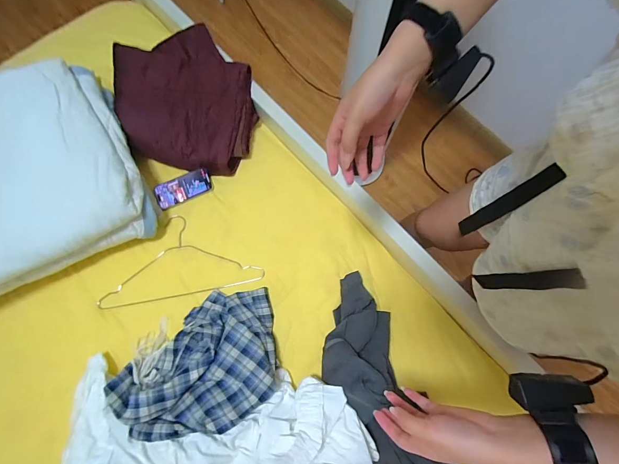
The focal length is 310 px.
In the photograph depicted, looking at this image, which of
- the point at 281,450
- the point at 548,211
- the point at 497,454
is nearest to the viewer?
the point at 497,454

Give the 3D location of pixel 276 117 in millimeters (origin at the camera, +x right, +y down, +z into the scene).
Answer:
(-89, -313, 855)

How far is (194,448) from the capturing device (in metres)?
0.605

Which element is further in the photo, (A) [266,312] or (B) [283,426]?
(A) [266,312]

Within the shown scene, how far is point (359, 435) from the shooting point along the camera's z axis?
1.997 ft

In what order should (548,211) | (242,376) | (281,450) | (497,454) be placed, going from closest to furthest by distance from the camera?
(497,454) < (548,211) < (281,450) < (242,376)

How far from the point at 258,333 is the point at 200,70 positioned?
2.277 ft

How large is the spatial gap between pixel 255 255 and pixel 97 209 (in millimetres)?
344

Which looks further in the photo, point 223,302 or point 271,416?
point 223,302

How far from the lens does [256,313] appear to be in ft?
2.373

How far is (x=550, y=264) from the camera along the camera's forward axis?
0.428 meters

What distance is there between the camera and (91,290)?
2.452 ft

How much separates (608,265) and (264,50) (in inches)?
73.23

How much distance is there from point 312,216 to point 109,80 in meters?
0.768

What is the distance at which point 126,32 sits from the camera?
1011 mm

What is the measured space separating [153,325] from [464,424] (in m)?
0.655

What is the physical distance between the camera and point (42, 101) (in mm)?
677

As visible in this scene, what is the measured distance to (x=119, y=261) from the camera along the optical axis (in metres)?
0.772

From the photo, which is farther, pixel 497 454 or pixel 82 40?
pixel 82 40

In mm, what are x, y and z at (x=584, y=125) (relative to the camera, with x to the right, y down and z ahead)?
(217, -84, 245)

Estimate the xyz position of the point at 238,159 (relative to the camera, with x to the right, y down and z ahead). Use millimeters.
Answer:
(-195, -198, 862)

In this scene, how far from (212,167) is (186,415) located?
1.892 ft

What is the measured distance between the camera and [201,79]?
0.833m
